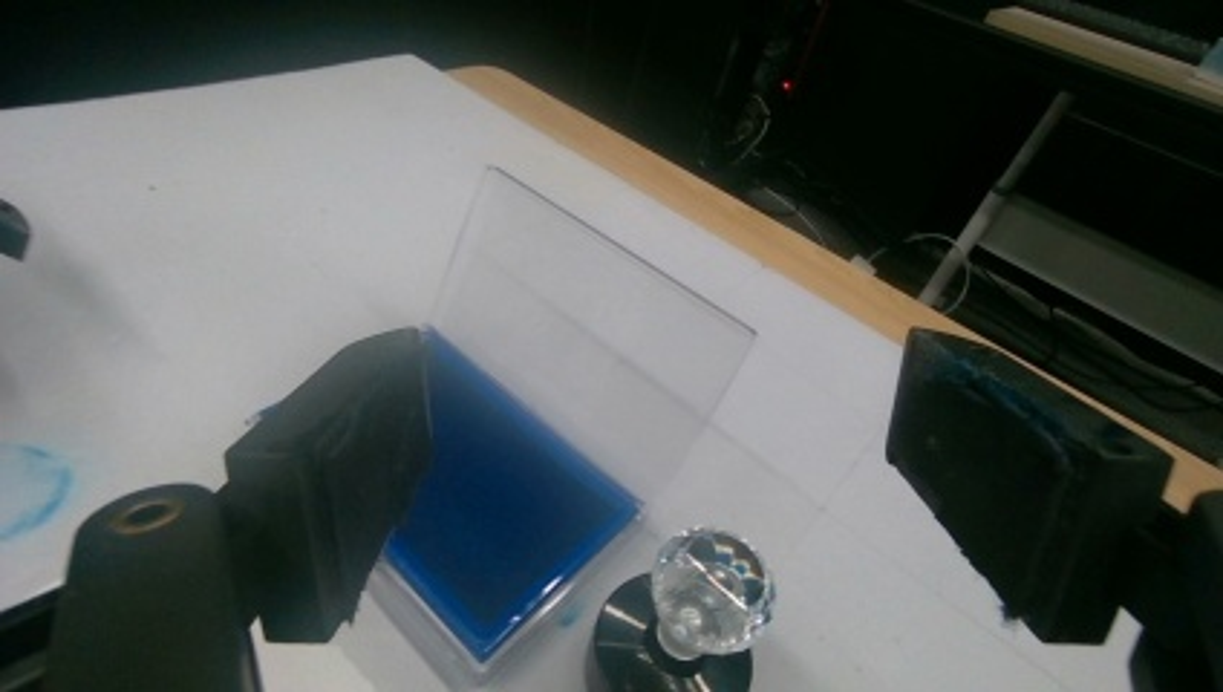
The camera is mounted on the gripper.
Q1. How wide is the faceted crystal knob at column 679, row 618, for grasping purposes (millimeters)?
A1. 33 millimeters

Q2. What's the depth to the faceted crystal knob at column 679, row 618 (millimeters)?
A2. 167 millimeters

